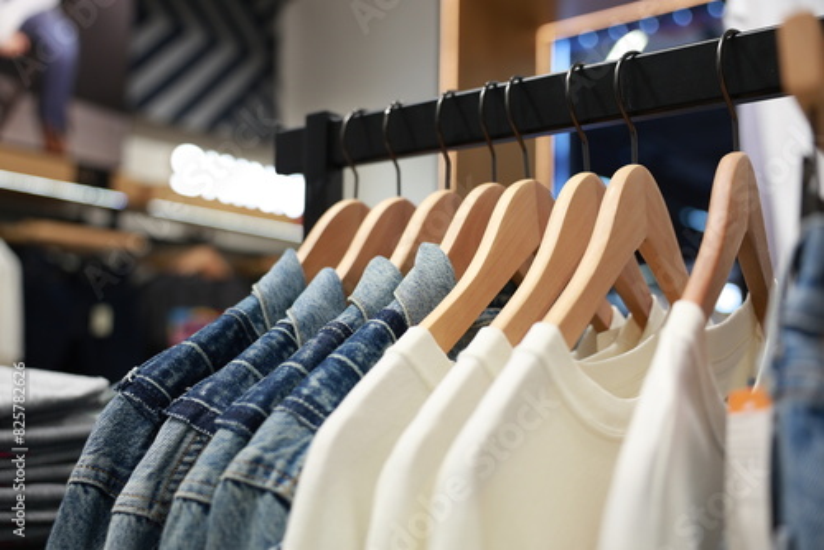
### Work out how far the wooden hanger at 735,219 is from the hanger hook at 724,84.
4.5 inches

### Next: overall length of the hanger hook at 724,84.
3.8 inches

